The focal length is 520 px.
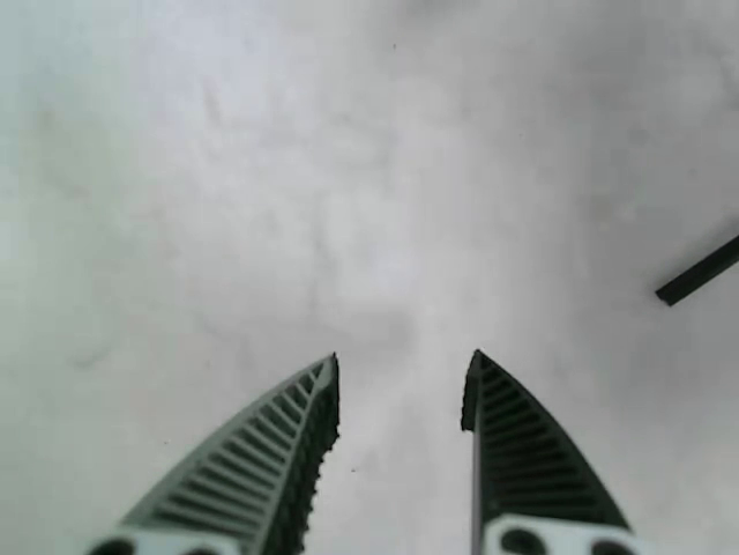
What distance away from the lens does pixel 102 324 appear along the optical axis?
0.469 feet

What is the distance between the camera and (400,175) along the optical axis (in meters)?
0.13

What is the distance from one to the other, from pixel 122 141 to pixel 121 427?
0.08 m

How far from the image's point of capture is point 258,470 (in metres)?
0.09

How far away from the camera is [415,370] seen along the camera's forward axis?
5.37 inches

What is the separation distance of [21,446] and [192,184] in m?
0.09

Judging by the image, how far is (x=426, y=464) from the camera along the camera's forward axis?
14.0cm

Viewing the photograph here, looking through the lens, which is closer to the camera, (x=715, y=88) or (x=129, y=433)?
(x=715, y=88)

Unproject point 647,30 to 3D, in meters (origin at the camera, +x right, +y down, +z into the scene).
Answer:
(0.066, -0.055, 0.120)

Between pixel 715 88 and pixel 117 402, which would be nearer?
pixel 715 88

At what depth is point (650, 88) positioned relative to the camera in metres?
0.12

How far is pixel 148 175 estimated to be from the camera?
13.6 centimetres

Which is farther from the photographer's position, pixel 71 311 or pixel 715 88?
pixel 71 311

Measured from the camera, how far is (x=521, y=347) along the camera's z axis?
0.13 metres

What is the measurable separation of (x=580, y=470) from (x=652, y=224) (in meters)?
0.06

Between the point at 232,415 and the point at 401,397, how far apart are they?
4.5 cm

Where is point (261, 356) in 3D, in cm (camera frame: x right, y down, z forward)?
(-2.5, 2.3, 14.0)

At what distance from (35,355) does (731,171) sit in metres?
0.18

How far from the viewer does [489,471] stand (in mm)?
98

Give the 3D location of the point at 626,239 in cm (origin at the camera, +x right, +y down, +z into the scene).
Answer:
(6.5, -0.7, 12.7)
